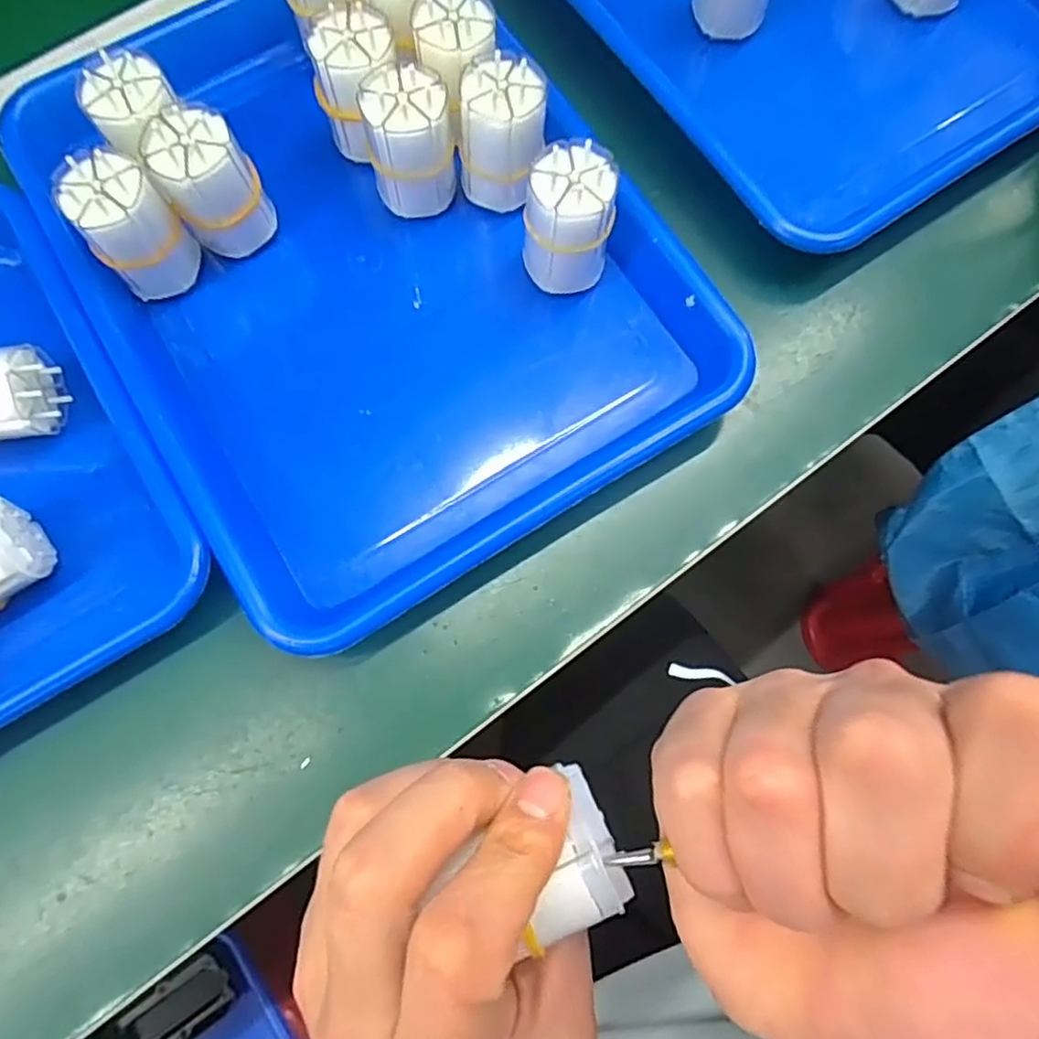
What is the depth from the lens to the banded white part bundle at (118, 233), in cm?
31.1
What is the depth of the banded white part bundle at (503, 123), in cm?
32.4
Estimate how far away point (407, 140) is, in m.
0.306
